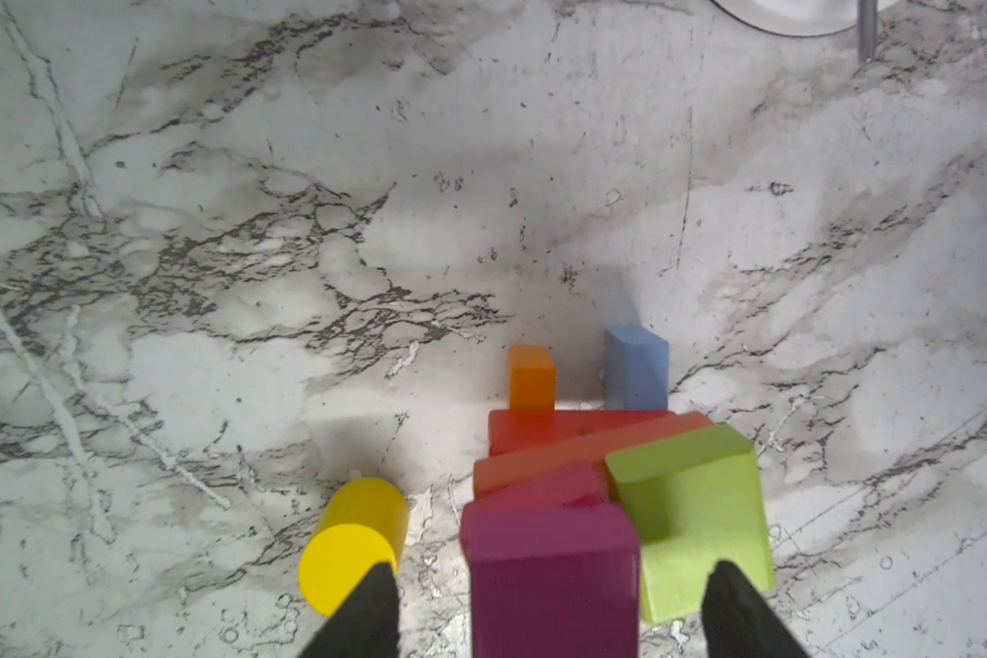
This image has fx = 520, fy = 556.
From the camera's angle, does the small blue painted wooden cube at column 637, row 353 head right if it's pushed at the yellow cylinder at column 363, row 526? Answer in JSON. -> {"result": "no"}
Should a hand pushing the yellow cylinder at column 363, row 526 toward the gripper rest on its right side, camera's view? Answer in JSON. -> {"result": "no"}
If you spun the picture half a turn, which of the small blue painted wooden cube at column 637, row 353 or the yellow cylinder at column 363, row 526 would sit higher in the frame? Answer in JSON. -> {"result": "the yellow cylinder"}
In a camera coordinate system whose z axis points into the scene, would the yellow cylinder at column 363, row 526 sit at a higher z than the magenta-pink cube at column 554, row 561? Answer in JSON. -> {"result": "yes"}
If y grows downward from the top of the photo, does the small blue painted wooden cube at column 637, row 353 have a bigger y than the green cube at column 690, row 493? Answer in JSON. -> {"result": "no"}
